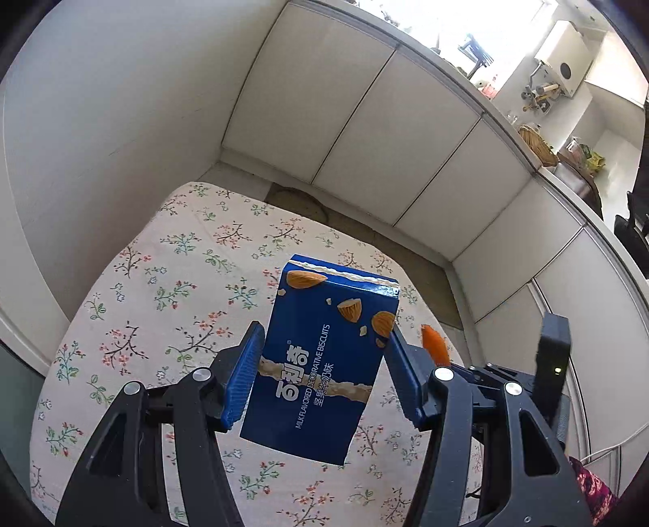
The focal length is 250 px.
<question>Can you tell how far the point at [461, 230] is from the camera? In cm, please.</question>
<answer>103.0 centimeters</answer>
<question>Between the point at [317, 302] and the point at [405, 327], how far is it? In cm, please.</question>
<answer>33.7 centimeters</answer>
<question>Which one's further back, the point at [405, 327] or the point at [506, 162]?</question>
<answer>the point at [506, 162]</answer>
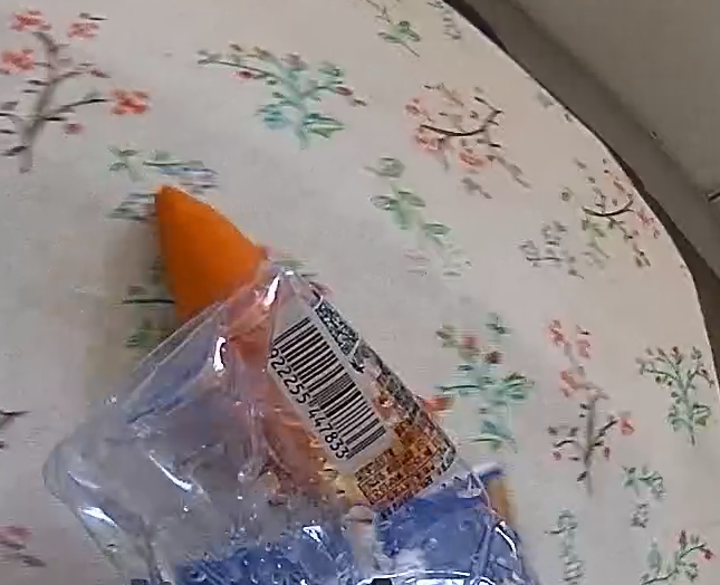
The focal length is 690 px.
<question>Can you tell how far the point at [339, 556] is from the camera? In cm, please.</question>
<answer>12.9 centimeters</answer>
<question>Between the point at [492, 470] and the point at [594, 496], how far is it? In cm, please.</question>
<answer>5.0 centimeters</answer>
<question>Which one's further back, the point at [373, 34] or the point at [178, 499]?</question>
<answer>the point at [373, 34]</answer>
